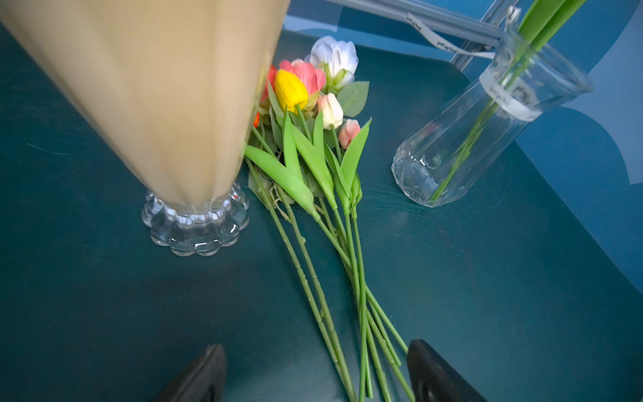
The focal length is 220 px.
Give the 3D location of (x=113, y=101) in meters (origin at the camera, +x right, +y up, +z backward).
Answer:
(-0.062, 0.032, -0.069)

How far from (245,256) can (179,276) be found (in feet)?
0.179

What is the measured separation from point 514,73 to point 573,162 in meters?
0.474

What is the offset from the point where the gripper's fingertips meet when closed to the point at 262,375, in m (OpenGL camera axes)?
(-0.043, -0.068, -0.082)

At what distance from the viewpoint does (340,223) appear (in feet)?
0.818

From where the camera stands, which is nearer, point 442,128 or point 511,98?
point 511,98

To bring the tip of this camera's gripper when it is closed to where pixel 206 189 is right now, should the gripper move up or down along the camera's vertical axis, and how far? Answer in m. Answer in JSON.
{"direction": "up", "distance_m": 0.064}

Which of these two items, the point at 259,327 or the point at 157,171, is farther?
the point at 259,327

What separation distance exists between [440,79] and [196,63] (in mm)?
614

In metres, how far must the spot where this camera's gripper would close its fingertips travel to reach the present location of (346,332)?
0.131

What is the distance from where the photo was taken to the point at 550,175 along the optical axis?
517 mm

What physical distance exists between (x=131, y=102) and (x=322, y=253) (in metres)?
0.193

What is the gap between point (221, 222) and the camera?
197mm

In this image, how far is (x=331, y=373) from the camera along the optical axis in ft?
0.636

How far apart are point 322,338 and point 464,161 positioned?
0.241m

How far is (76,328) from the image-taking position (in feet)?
0.507

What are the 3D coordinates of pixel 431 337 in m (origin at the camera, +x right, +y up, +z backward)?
(0.122, -0.123, -0.239)

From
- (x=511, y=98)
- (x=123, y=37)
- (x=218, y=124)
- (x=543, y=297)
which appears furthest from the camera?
(x=543, y=297)

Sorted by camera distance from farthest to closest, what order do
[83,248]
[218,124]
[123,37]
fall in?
[83,248]
[218,124]
[123,37]

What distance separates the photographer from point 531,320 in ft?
0.974

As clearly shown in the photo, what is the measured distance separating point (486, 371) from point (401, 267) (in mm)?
135

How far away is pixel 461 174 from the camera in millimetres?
274

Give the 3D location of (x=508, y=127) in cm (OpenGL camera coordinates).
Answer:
(19.1, 8.1, -22.5)

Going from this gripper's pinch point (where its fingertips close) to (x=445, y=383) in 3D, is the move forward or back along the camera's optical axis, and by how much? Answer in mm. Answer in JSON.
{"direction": "back", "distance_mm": 25}

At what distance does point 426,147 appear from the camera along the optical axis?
28.3cm

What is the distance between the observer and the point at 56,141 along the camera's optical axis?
7.88 inches

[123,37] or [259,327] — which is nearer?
[123,37]
